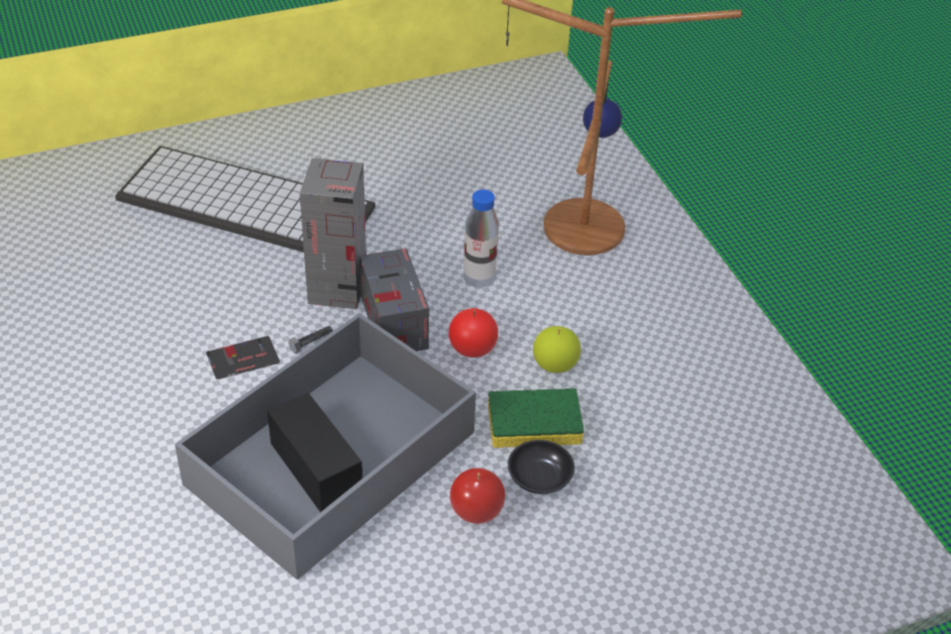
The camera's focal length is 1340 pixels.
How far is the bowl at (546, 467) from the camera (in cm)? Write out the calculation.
Physical size ≈ 8.0 cm
Edges: (507, 467), (574, 467)
Size in pixels = 574 - 507 = 67 px
Depth = focal length * physical size / size in pixels = 1340 * 8.0 / 67 = 160.0 cm
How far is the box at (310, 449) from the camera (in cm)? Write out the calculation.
Physical size ≈ 7.8 cm
Edges: (287, 467), (337, 430)
Size in pixels = sqrt((337 - 287)^2 + (467 - 430)^2) = 62 px
Depth = focal length * physical size / size in pixels = 1340 * 7.8 / 62 = 168.6 cm
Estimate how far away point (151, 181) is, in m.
1.983
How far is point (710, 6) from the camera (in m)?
3.786
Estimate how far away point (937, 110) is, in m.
3.459
